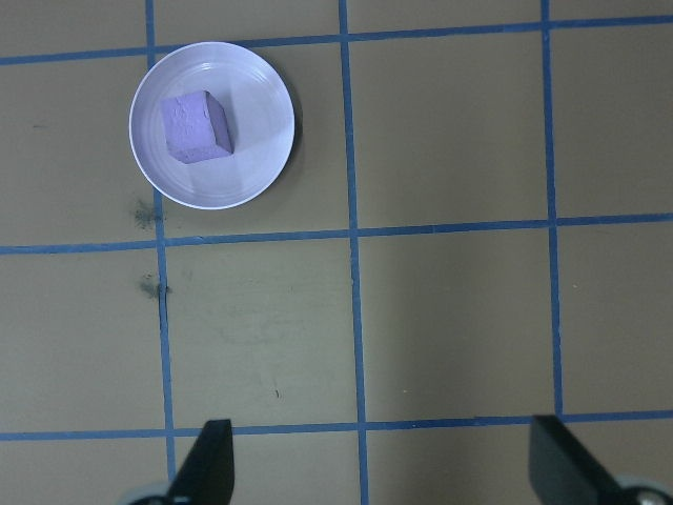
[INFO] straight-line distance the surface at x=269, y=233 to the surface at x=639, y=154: 0.458 metres
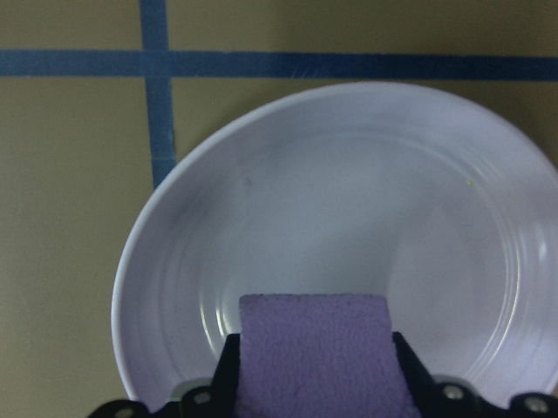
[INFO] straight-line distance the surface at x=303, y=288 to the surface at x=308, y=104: 0.085 metres
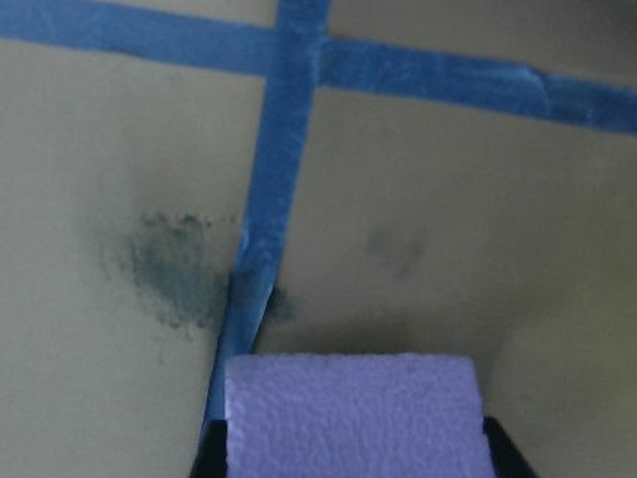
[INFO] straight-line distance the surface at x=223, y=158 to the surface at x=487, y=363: 0.087 metres
